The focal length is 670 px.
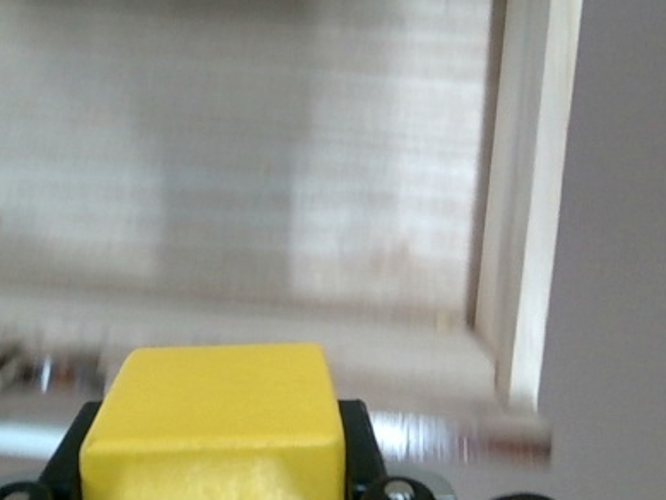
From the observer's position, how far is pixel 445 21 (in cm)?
24.9

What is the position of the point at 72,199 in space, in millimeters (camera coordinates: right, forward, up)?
(-105, 259, 20)

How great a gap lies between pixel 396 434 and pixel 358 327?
2.10 inches

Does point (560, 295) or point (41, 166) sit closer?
point (41, 166)

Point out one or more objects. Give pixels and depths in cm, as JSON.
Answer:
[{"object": "open tray floor", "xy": [144, 101], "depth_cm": 25.2}, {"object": "yellow block", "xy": [209, 464], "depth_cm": 12.1}]

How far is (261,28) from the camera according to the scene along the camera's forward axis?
0.248 m

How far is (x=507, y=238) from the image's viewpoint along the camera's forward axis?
0.237 m

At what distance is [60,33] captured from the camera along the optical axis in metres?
0.247

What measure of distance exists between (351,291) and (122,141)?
0.109 metres

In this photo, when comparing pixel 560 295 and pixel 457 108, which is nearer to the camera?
pixel 457 108

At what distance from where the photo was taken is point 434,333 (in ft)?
0.873

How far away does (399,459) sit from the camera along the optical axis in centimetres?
22.1

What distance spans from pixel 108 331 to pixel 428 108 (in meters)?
0.147

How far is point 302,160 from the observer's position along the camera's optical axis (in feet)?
0.845

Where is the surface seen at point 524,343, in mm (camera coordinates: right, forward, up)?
(62, 227, -30)

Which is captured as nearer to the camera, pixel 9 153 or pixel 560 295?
pixel 9 153

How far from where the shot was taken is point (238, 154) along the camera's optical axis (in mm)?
257

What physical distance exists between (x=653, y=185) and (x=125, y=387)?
0.858 feet
